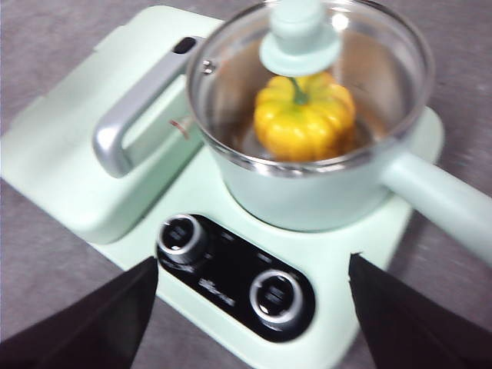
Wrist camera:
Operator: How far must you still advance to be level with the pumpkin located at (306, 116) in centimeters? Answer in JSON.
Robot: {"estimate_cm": 15.6}
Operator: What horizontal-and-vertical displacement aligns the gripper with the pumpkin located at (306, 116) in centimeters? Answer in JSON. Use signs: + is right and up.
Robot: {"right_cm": 4.0, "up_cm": 2.5}
